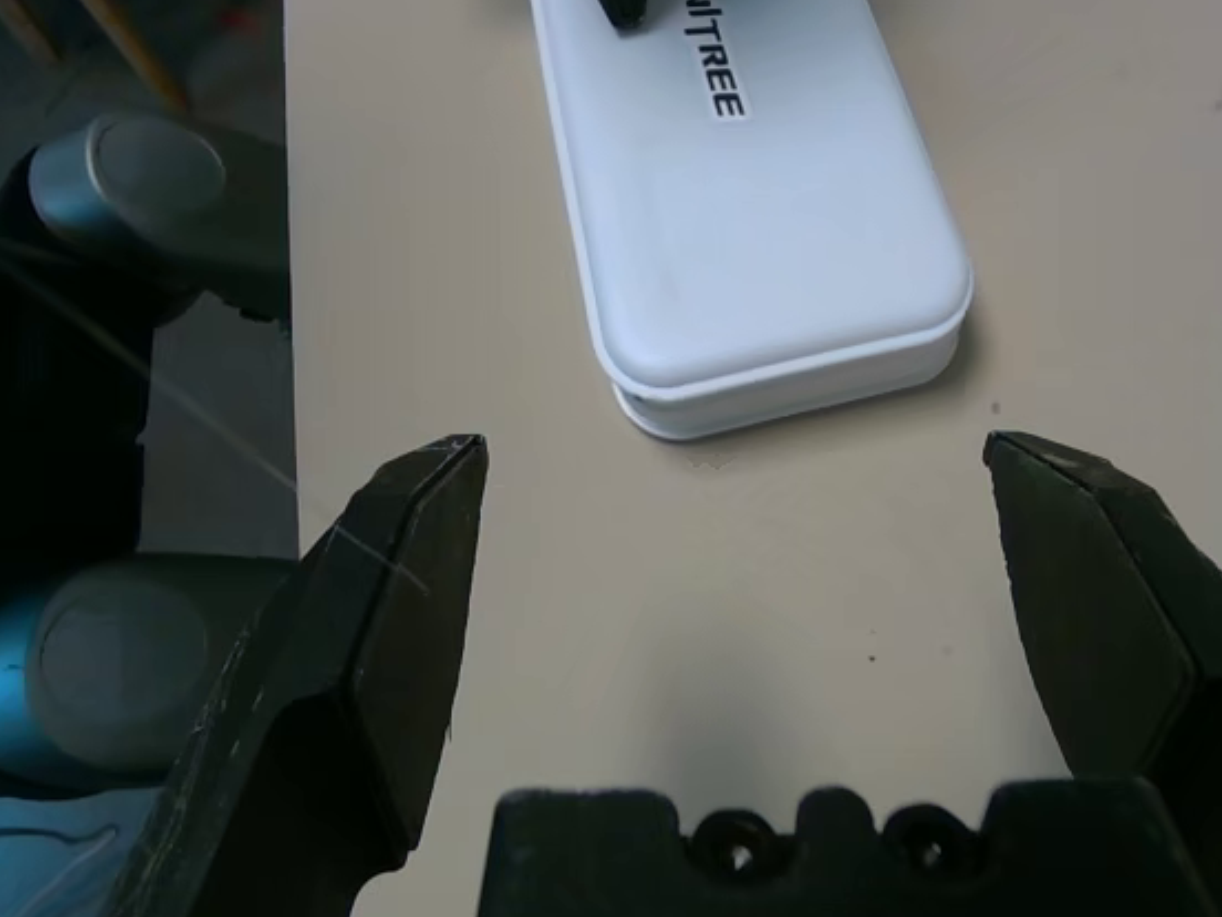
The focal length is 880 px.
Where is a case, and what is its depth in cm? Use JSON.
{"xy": [751, 193], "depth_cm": 20.0}
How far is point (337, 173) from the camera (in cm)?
24.8
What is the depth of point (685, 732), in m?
0.181
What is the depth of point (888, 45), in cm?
24.5
